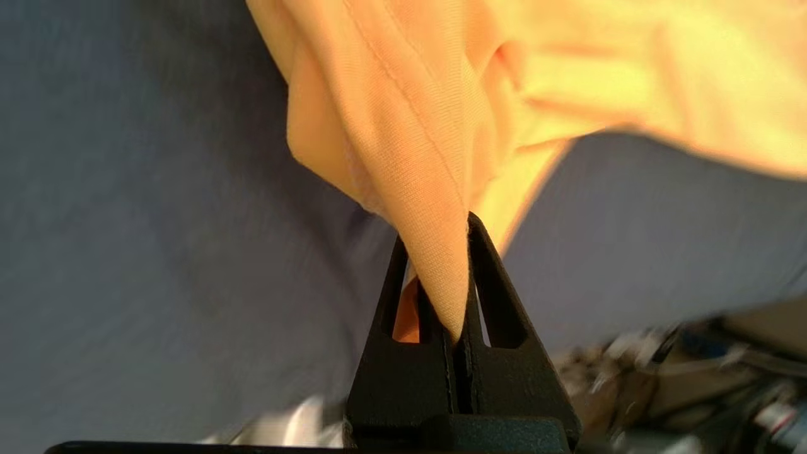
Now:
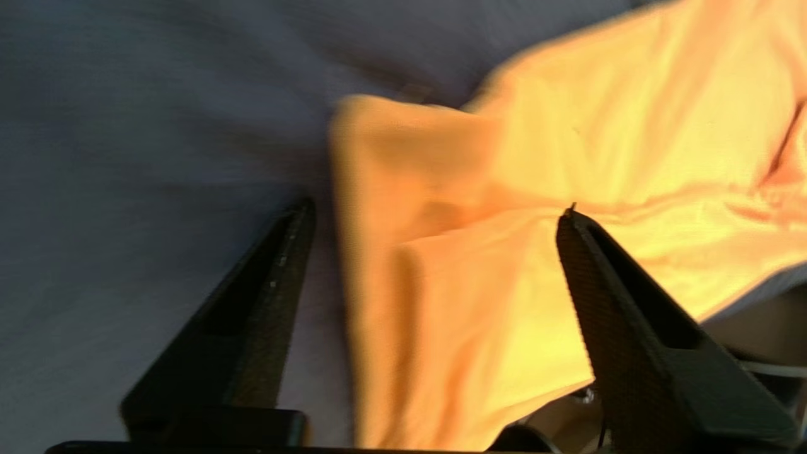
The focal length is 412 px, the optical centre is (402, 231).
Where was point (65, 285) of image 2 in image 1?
out of view
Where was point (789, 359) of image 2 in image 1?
out of view
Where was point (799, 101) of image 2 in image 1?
out of view
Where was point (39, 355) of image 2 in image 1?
out of view
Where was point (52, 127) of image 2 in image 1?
out of view
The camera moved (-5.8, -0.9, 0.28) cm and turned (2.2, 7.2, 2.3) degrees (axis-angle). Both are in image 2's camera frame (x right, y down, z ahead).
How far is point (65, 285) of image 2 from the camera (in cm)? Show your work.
In image 1: out of view, so can't triangulate
Estimated depth: about 9.6 cm
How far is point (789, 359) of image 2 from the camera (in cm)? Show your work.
In image 1: out of view, so can't triangulate
Estimated depth: about 102.1 cm
